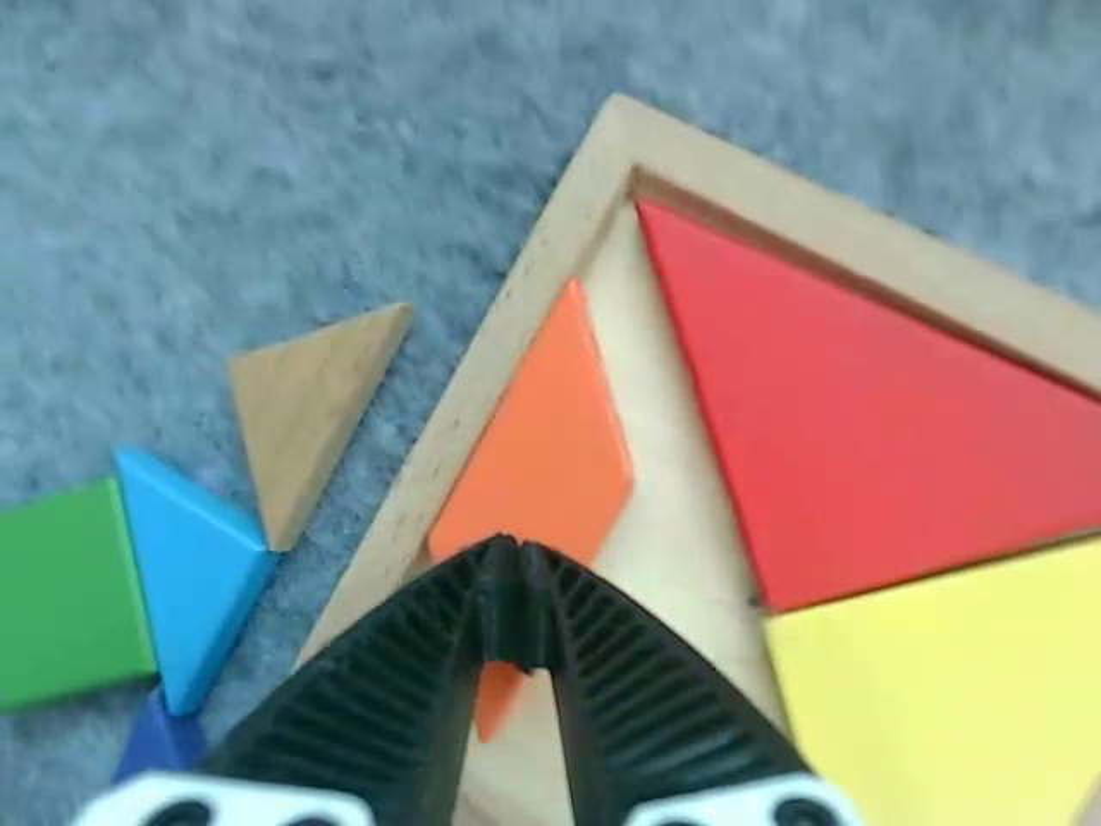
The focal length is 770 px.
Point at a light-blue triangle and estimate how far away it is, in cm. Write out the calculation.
Location: (203, 558)
Opposite edges: (143, 584), (276, 555)
Span in the image = sqrt((276 - 143)^2 + (584 - 555)^2) = 136 px
Real span: about 2.3 cm
Distance = focal length * real span / span in the image = 770 * 2.3 / 136 = 13.0 cm
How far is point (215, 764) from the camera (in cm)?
7.6
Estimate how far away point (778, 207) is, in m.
0.118
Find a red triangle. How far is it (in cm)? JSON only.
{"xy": [888, 451], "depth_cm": 11.3}
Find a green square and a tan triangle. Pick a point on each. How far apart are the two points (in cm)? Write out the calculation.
Green square: at (74, 632), depth: about 13.3 cm
Tan triangle: at (303, 391), depth: about 12.9 cm
Gap across the image: about 5.8 cm
Depth gap = 13.3 - 12.9 = 0.4 cm
Total distance = sqrt(gap across the image^2 + depth gap^2) = sqrt(5.8^2 + 0.4^2) = 5.8 cm
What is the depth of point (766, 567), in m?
0.114
